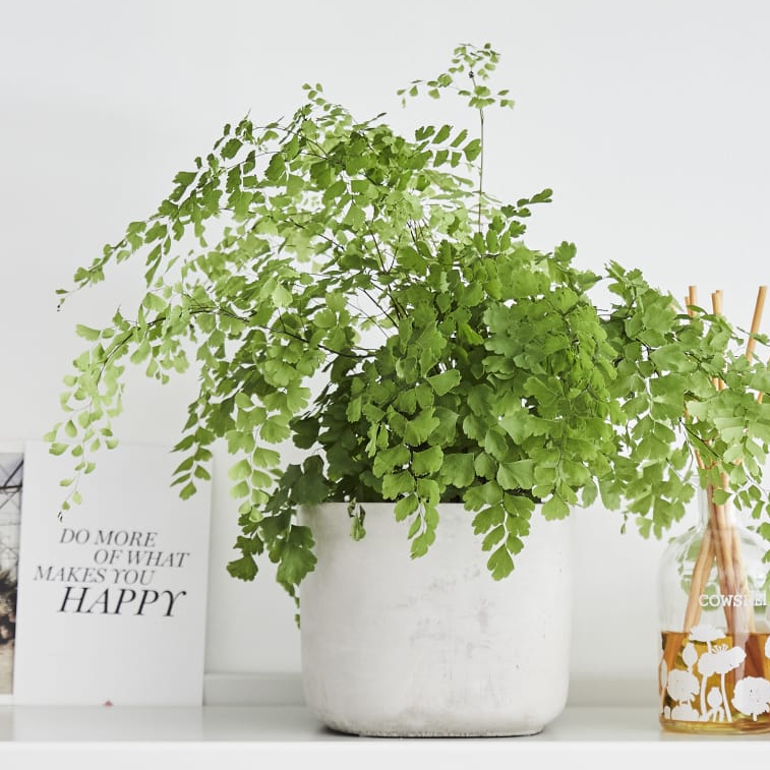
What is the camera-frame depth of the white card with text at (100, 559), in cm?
148.8
